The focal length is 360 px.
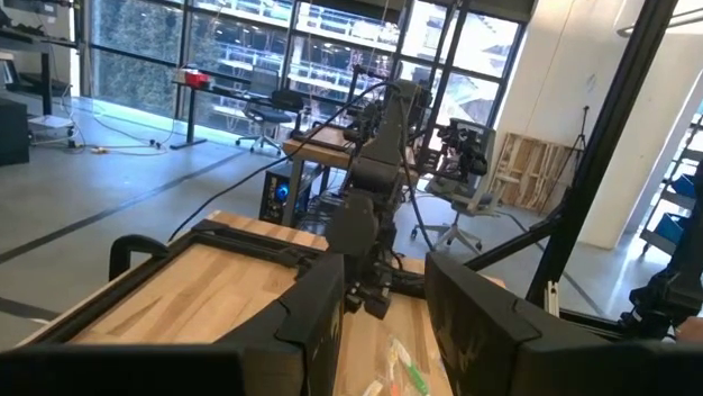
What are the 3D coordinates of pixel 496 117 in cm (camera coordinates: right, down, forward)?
(169.2, -93.3, 420.3)

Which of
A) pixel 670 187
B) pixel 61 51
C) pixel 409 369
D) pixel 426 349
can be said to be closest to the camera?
pixel 409 369

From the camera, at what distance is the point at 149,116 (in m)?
4.701

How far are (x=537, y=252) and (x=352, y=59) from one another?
2931 millimetres

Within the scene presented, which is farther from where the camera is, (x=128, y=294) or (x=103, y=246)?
(x=103, y=246)

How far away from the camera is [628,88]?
1.983 feet

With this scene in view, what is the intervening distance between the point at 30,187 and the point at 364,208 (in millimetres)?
3239

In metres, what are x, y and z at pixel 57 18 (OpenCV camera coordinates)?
(-2.847, -1.736, 3.520)

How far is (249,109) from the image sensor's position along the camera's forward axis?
4.233m

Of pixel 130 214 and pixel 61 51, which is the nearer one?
pixel 130 214

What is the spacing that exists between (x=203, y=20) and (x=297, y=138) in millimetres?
3306

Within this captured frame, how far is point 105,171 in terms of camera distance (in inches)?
126.07

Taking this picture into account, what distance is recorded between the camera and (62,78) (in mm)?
4406

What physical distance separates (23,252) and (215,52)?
10.830 ft

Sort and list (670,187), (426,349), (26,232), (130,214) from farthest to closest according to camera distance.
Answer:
(670,187)
(130,214)
(26,232)
(426,349)

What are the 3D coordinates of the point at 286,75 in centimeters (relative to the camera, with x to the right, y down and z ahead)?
(-79.2, -149.4, 446.5)

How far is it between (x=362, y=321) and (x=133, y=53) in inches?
207.84

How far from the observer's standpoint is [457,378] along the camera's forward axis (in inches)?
3.22

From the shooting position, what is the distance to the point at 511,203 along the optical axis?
14.201 feet

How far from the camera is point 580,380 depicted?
45 millimetres

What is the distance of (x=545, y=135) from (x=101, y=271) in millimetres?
4307

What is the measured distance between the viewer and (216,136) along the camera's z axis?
466.0 centimetres
